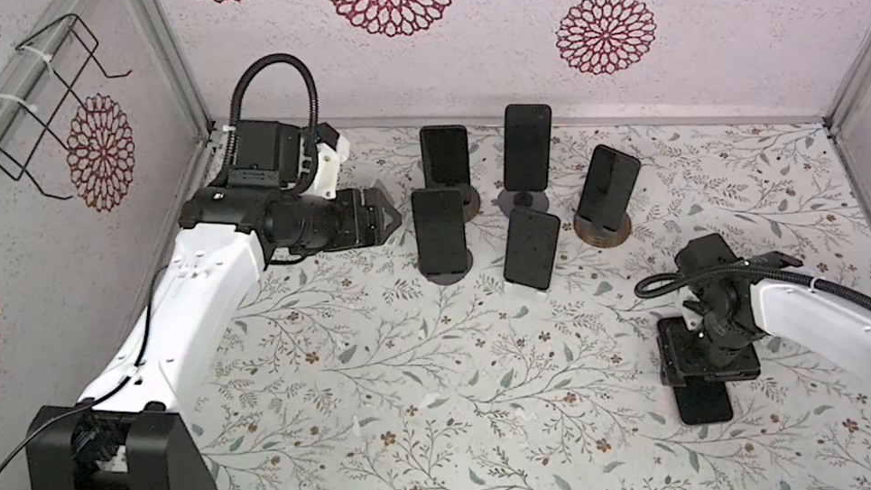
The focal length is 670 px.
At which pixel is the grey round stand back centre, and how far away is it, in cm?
(532, 199), 112.1 cm
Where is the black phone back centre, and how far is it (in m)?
(528, 134), 1.021 m
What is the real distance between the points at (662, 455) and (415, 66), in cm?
73.7
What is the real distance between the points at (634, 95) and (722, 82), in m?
0.160
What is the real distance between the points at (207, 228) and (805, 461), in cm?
77.1
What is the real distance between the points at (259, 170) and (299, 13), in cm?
53.4
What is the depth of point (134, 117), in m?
1.053
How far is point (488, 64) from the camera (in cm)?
119.2
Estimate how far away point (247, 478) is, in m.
0.845
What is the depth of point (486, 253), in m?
1.059
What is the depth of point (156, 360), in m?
0.463
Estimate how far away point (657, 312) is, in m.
0.991
